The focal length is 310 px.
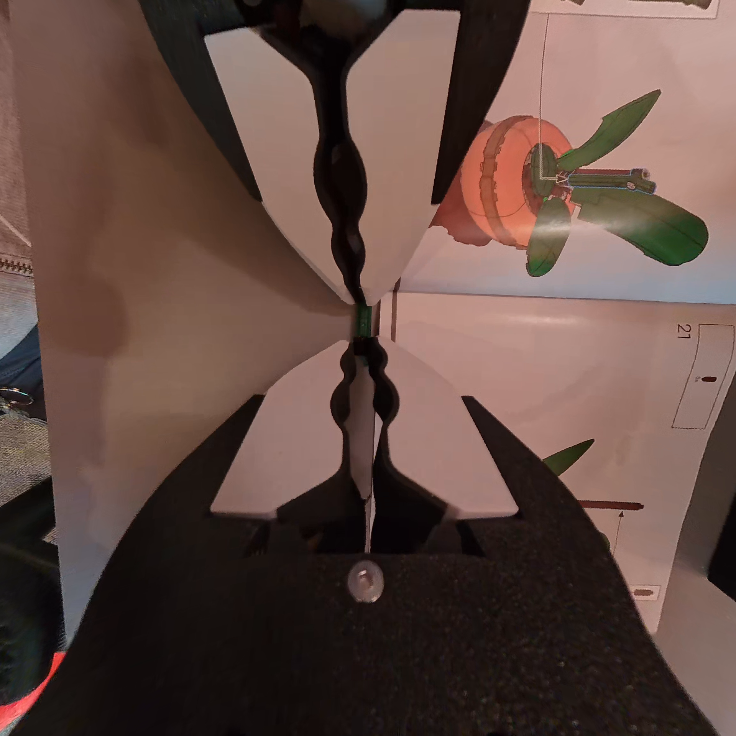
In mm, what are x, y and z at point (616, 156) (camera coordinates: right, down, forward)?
(109, -93, 135)

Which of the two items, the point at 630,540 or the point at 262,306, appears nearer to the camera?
the point at 262,306

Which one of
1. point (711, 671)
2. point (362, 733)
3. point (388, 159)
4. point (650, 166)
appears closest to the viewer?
point (362, 733)

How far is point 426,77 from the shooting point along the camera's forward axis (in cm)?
7.5

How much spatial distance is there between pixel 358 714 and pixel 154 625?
0.101 ft

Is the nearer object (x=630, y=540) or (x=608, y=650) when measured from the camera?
(x=608, y=650)

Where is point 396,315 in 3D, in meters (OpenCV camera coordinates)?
(0.014, -0.026, 0.155)

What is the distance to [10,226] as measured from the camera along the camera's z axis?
17.9 centimetres

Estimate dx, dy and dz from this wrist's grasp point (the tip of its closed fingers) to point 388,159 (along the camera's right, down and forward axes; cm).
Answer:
(0.8, -5.1, -5.3)

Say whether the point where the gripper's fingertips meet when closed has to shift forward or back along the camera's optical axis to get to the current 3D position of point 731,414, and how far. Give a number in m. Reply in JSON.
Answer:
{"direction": "forward", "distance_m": 0.019}

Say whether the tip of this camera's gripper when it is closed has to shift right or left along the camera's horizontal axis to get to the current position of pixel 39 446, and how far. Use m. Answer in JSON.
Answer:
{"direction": "left", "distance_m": 0.969}

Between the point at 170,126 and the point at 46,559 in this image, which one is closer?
the point at 170,126

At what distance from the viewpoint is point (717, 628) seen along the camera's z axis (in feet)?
0.613

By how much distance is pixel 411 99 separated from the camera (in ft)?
0.260

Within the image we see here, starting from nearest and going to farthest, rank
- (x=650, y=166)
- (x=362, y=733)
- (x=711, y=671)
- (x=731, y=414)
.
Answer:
(x=362, y=733), (x=650, y=166), (x=731, y=414), (x=711, y=671)

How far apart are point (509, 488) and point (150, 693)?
6.7 cm

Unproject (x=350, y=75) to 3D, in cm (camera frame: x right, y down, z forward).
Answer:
(-0.4, -7.4, 7.8)

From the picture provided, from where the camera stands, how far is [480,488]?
6.8cm

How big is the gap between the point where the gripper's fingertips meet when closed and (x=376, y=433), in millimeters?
52

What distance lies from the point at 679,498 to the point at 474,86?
225 mm

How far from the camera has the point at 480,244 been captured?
0.449 ft

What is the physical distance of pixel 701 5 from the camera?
0.131 metres

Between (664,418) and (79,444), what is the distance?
315 millimetres

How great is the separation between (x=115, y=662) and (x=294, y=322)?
0.131 meters

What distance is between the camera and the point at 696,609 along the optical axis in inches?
7.26

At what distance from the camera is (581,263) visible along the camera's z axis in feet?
0.461

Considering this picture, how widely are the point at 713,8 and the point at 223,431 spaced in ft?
0.836
